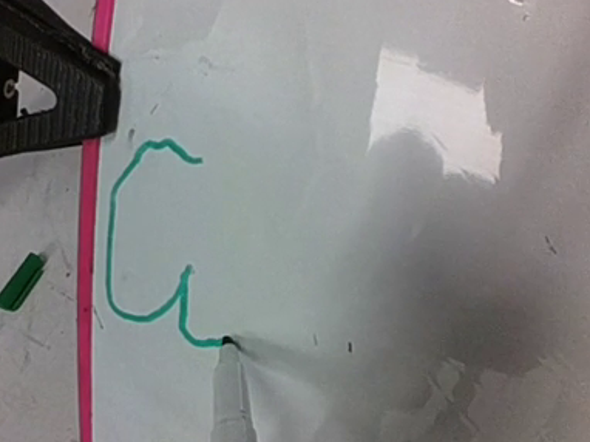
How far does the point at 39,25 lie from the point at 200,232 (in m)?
0.07

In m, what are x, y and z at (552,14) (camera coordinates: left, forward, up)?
(-0.049, 0.088, 0.039)

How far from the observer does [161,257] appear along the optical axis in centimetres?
14.0

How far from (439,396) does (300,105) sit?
7.4 centimetres

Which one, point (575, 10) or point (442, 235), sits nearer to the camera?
point (575, 10)

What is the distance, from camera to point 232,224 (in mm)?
128

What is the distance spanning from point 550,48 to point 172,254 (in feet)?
0.34

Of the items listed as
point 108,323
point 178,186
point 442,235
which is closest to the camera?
point 442,235

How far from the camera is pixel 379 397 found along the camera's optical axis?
0.411 feet

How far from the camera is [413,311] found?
0.12m

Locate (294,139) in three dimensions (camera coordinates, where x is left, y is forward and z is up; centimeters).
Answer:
(0.0, 11.5, 1.8)

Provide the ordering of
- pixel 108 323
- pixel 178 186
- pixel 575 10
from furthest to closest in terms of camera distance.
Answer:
1. pixel 108 323
2. pixel 178 186
3. pixel 575 10

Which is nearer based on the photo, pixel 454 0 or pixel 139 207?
pixel 454 0

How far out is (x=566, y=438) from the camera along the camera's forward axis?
108 mm

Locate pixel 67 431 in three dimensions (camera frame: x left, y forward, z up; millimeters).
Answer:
(124, 258, -116)

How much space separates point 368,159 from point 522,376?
5.9 cm

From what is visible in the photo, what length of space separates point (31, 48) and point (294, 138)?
0.240 ft

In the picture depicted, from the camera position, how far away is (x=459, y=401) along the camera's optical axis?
117mm

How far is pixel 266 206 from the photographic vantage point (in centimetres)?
12.3

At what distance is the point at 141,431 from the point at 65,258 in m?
0.19

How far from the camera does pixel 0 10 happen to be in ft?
0.40

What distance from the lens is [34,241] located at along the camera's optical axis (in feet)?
1.09

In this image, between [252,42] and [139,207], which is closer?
[252,42]
